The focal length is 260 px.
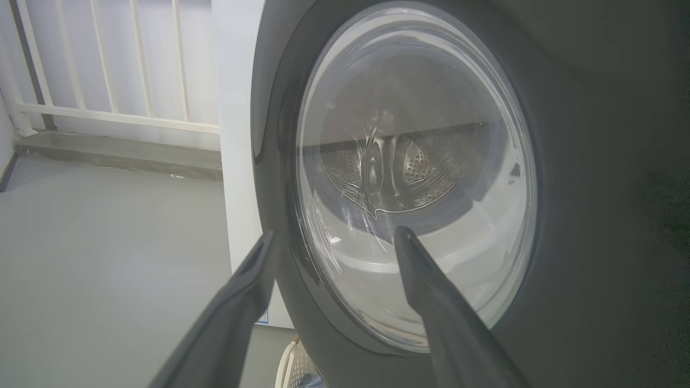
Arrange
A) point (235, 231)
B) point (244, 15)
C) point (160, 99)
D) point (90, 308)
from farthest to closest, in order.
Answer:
point (160, 99) > point (90, 308) > point (235, 231) > point (244, 15)

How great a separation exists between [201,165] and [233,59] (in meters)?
1.072

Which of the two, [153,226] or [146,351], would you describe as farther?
[153,226]

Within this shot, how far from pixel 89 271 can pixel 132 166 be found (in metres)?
0.775

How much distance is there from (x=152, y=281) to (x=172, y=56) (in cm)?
101.4

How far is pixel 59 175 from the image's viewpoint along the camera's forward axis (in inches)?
46.77

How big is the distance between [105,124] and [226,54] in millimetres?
1509

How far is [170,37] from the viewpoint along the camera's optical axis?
1.129 m

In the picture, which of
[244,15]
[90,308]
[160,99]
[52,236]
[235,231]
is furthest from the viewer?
[160,99]

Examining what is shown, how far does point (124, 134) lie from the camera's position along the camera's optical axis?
1397mm

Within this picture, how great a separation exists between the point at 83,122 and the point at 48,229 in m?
0.833

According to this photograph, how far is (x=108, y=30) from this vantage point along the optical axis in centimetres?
110.8

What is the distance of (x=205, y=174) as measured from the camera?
1.314 m

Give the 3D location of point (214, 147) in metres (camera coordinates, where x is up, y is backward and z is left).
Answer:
(0.320, -1.422, 0.701)

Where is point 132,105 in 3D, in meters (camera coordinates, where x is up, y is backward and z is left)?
(0.495, -1.263, 1.038)

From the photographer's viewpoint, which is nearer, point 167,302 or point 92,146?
point 167,302

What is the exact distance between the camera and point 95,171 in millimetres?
1271

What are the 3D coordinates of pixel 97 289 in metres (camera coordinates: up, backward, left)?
(-0.218, -0.673, 0.648)

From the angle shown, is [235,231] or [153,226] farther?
[153,226]

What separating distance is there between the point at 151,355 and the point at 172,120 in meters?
1.143

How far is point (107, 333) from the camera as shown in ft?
1.880

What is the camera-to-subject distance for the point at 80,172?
49.14 inches

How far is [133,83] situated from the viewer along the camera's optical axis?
1215 millimetres
